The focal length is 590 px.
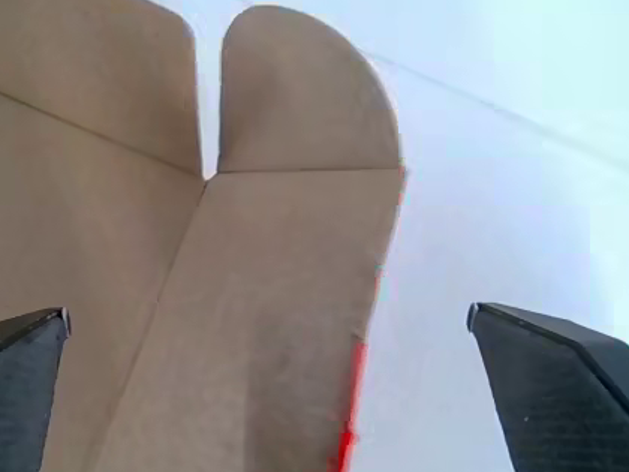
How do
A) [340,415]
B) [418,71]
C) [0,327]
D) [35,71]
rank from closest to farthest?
[0,327], [340,415], [35,71], [418,71]

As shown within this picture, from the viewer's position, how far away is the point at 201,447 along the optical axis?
136 mm

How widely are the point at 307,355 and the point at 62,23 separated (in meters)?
0.12

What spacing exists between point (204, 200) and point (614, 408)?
0.15 metres

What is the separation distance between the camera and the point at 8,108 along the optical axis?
0.572ft

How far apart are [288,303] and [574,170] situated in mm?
196

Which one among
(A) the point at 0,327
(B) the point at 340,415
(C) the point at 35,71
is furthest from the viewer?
(C) the point at 35,71

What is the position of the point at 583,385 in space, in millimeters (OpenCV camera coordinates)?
(32, 18, 74)

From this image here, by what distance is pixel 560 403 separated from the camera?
0.08m

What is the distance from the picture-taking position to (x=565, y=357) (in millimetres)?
78

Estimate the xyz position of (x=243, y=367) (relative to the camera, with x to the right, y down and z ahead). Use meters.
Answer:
(-0.018, 0.033, 0.145)

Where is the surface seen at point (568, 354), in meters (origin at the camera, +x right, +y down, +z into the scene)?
(0.032, 0.015, 0.077)

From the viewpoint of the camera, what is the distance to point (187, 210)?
0.20 m

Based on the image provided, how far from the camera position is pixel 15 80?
17.3cm

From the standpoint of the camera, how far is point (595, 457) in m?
0.07

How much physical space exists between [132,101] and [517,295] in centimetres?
16.7

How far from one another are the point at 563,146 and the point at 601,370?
244 mm

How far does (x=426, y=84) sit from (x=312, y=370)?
0.655 ft

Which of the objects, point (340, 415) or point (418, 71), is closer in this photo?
point (340, 415)

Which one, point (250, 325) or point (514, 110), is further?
point (514, 110)

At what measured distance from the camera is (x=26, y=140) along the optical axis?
17.5 cm

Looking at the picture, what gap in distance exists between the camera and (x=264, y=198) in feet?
0.60
